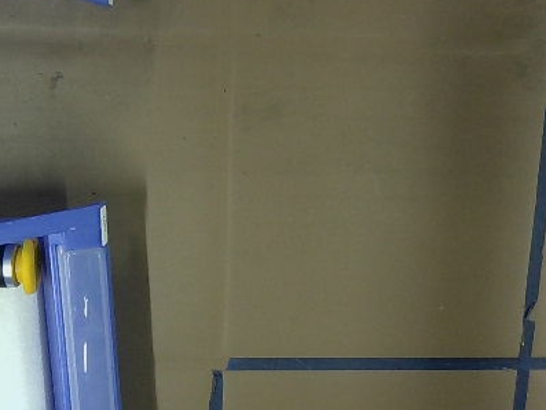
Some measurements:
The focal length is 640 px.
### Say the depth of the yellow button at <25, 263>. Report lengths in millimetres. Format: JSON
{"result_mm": 389}

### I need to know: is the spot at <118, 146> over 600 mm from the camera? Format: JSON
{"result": false}

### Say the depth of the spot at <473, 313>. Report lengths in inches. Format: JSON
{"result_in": 19.6}

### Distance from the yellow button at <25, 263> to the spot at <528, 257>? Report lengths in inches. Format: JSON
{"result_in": 14.3}

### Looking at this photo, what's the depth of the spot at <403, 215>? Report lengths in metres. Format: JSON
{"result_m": 0.476}

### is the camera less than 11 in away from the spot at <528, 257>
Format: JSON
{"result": false}

